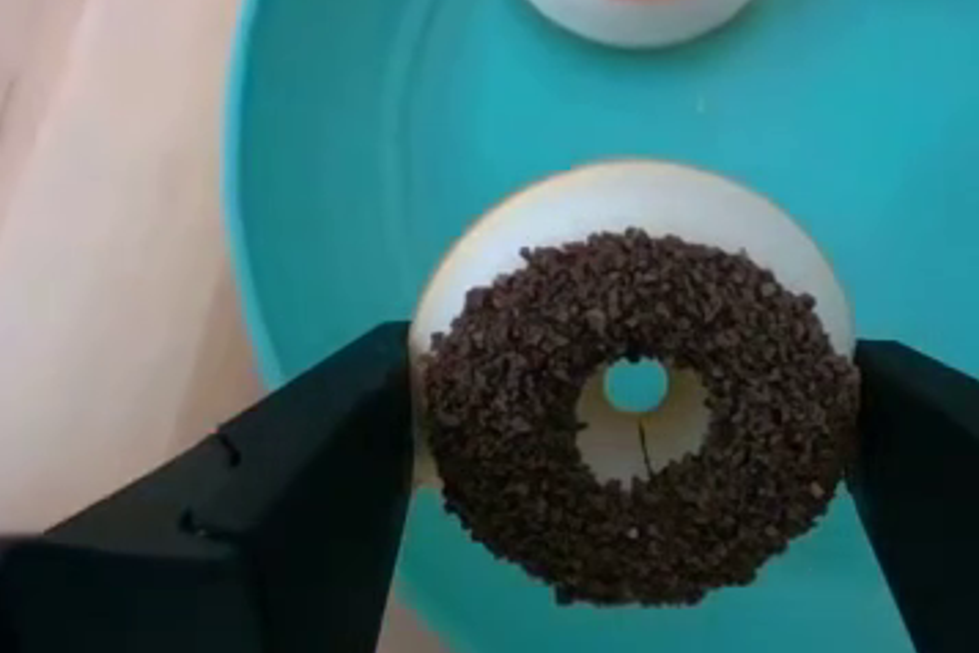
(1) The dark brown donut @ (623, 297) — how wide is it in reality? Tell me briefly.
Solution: That'd be about 4.4 cm.
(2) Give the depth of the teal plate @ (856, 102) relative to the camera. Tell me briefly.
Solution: The teal plate @ (856, 102) sits about 15.6 cm away.
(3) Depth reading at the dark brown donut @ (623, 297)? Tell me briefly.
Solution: Depth: 8.8 cm.
